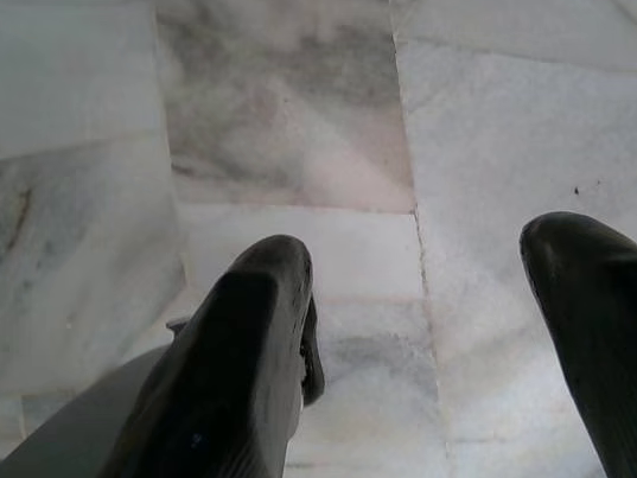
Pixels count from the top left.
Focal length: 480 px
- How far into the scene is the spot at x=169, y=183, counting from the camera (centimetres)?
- ~65.8 centimetres
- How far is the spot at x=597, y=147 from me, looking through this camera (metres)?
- ~0.629 metres
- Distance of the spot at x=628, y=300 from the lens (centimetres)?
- ~6.4 centimetres
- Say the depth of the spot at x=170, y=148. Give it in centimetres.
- ~65.8 centimetres
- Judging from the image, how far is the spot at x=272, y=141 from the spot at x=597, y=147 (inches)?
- ~17.5 inches
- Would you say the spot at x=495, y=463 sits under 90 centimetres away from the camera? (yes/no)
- yes
